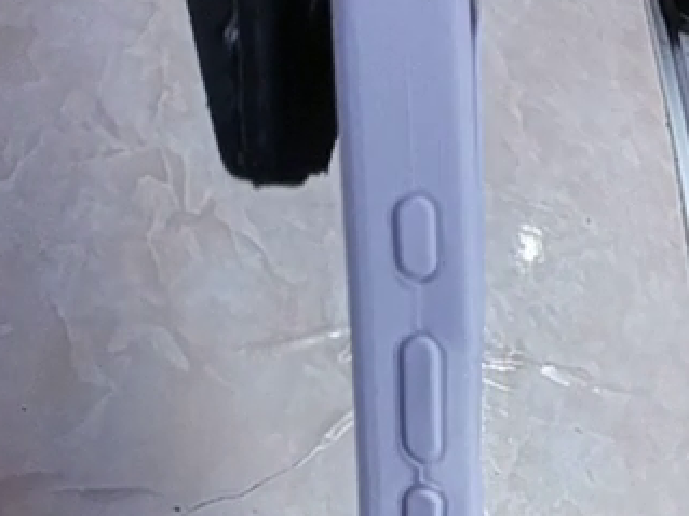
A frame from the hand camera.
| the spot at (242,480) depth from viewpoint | 230 millimeters. |
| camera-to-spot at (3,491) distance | 210 millimeters. |
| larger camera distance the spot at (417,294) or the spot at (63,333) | The spot at (63,333). |
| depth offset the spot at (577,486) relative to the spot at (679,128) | -83 millimeters. |
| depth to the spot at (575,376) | 273 millimeters. |
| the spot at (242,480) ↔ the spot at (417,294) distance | 184 millimeters. |
